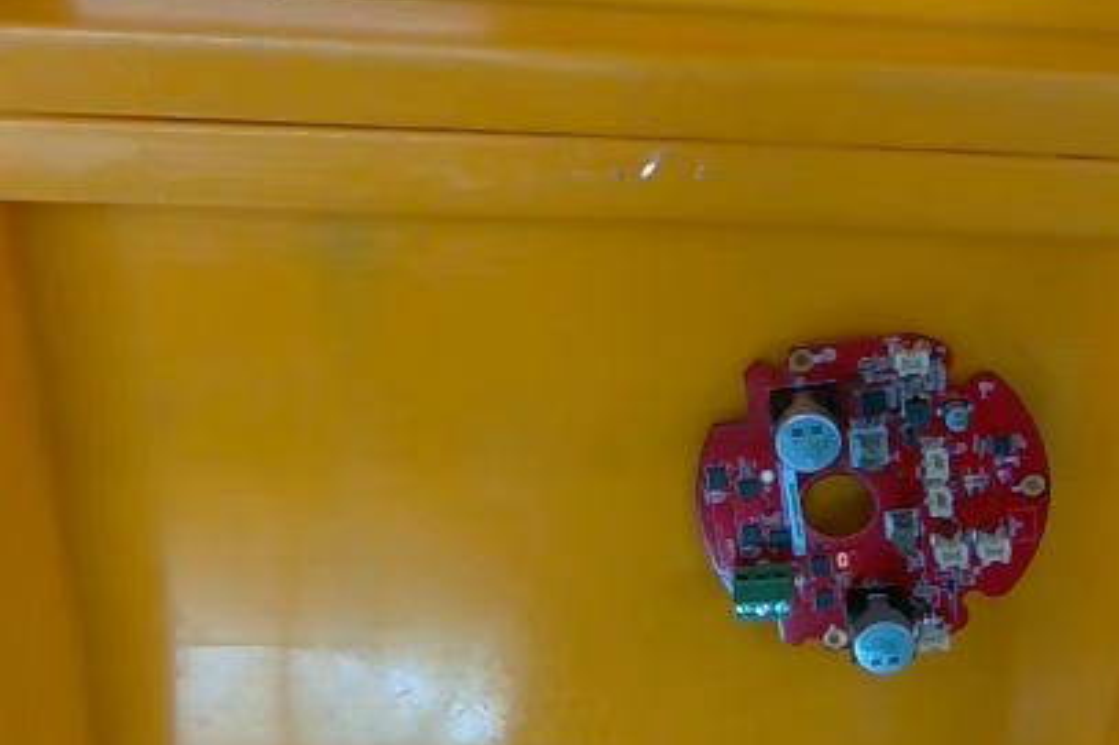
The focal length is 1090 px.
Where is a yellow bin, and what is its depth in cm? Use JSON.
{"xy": [413, 53], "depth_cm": 18.7}
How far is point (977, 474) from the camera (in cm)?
27.7
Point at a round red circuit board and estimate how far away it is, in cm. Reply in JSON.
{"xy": [941, 493], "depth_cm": 27.7}
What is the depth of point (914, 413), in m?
0.272
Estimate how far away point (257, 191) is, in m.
0.193
